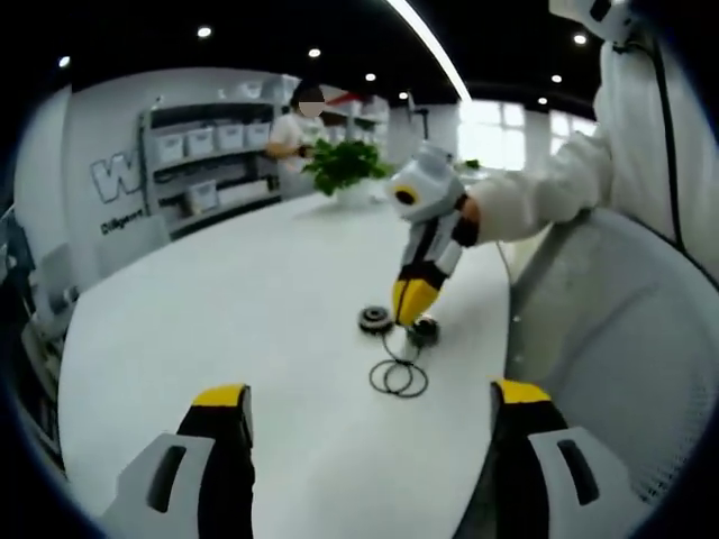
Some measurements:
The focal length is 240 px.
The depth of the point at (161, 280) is 0.456 meters.
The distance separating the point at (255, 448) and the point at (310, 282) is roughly 0.300 meters.
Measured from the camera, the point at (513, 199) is 0.258 meters away.
